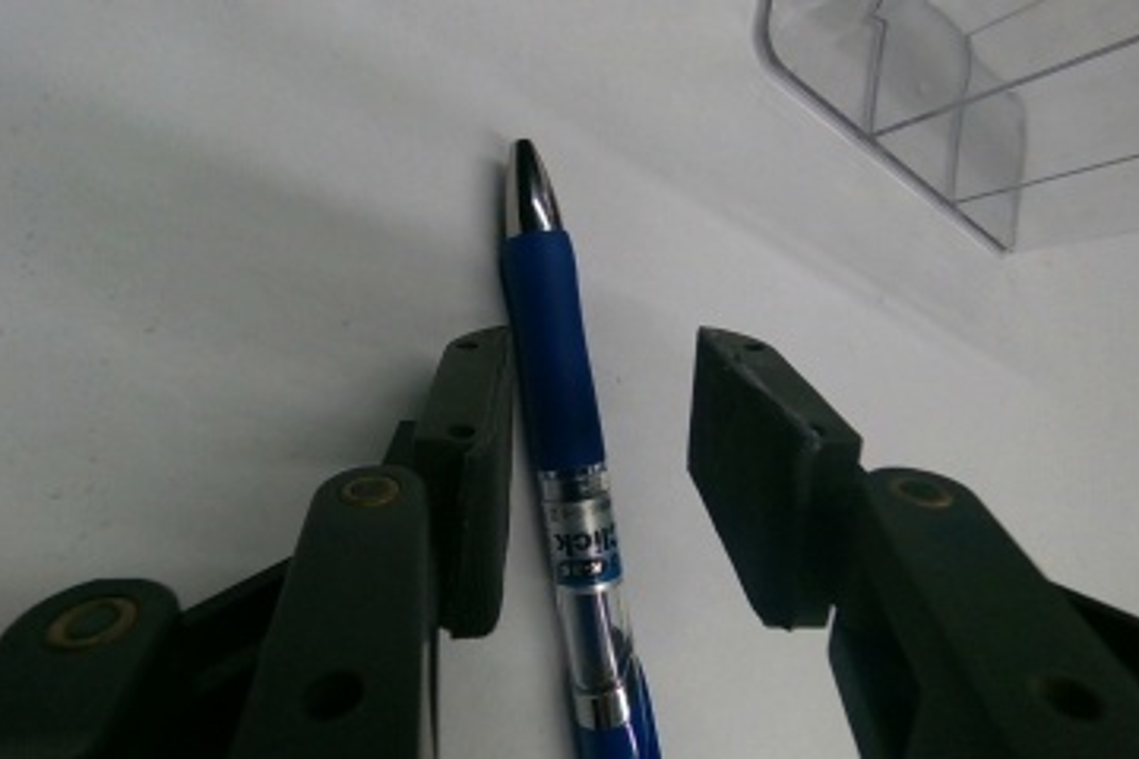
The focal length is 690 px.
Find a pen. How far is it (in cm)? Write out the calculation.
Position in the image: (609, 697)
Edge pixels: (531, 458), (603, 446)
Apparent size = sqrt((603 - 531)**2 + (458 - 446)**2) = 73 px
Physical size ~ 1.1 cm
Distance = focal length * physical size / apparent size = 690 * 1.1 / 73 = 10.4 cm
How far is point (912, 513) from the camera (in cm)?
6.7
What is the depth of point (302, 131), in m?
0.102
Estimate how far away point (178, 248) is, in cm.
9.2
